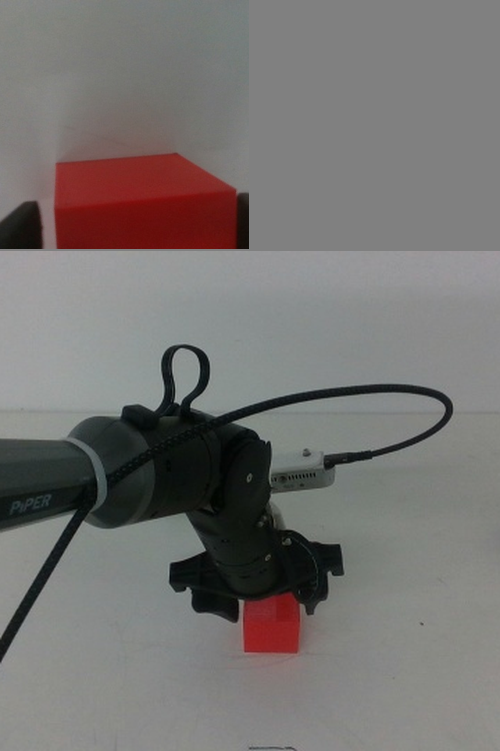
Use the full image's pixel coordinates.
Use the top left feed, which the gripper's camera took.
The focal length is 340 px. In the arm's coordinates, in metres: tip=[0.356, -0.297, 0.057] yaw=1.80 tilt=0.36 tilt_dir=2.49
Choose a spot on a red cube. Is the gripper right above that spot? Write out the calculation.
Red cube: at (144, 212)
Going straight down, the gripper lands at: (140, 226)
Offset right in the image ~ -0.005 m
Offset up in the image ~ 0.013 m
Image right, in the arm's axes = (cos(yaw), sin(yaw)) = (cos(1.80), sin(1.80)) = (-0.227, 0.974)
Image up, in the arm's axes = (-sin(yaw), cos(yaw)) = (-0.974, -0.227)
Move = offset right * image right + offset up * image up = -0.005 * (-0.227, 0.974) + 0.013 * (-0.974, -0.227) = (-0.012, -0.008) m
Goal = tip + move = (0.356, -0.297) + (-0.012, -0.008) = (0.344, -0.305) m
Length of the move = sqrt((-0.012)**2 + (-0.008)**2) = 0.014 m
Lined up (within 0.02 m)? 0.014 < 0.02, so yes
